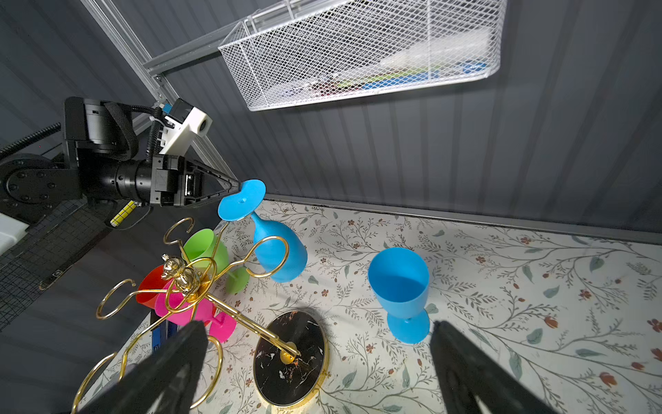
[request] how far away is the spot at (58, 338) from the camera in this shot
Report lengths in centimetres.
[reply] 56.9
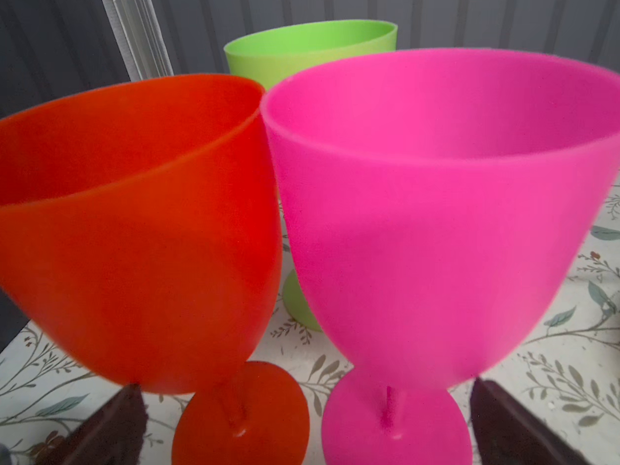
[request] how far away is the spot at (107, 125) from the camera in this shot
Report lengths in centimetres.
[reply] 11.7
